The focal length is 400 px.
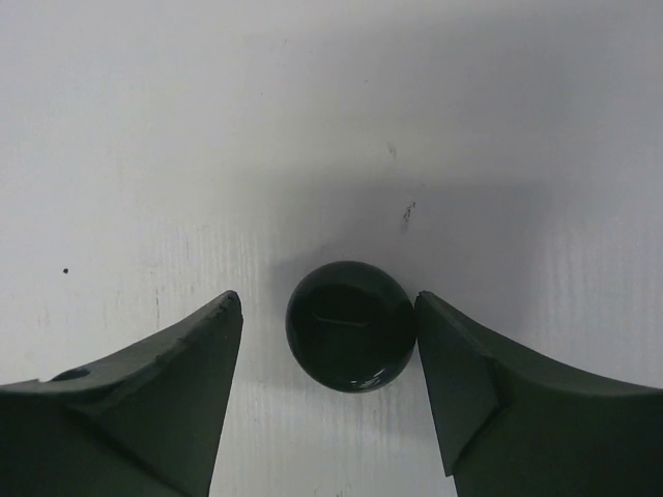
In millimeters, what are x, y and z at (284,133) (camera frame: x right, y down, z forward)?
(-19, -47, 161)

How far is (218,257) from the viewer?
17.7 cm

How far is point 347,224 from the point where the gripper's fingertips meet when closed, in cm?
3.0

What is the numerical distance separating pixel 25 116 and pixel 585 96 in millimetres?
251

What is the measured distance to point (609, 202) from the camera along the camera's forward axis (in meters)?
0.128

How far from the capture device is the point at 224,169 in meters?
0.171

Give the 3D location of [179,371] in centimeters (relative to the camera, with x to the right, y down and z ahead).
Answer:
(-3.4, 2.6, 8.8)

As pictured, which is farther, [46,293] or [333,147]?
[46,293]

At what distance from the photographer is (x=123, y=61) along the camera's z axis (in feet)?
0.595

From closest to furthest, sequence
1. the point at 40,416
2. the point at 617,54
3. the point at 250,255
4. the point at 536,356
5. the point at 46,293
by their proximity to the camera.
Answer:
the point at 40,416, the point at 536,356, the point at 617,54, the point at 250,255, the point at 46,293

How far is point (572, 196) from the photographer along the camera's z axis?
0.431ft

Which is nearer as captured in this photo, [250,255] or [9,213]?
[250,255]

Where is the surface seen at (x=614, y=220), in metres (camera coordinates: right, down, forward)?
(0.091, -0.010, 0.128)

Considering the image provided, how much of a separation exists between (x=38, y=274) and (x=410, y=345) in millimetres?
199

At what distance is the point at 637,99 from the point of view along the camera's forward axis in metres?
0.123

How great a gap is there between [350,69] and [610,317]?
0.125m

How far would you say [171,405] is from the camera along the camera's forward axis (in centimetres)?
8.4

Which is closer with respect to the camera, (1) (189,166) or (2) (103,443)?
(2) (103,443)

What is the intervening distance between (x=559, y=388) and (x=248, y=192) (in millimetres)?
135

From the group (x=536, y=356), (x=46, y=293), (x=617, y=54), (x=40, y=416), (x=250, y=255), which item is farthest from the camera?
(x=46, y=293)

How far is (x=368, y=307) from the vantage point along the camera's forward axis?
5.50 inches

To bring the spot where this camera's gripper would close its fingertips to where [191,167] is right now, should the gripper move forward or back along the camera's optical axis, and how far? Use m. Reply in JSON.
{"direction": "forward", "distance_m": 0.027}

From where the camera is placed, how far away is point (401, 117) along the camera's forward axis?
146 millimetres

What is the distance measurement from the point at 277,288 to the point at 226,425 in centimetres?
7.2

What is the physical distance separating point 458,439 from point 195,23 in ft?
0.596

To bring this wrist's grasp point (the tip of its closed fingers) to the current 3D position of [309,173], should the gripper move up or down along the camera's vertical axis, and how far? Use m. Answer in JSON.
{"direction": "up", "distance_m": 0.048}

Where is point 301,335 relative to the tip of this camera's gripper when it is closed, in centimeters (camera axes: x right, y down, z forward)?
(-1.0, 1.3, -0.4)
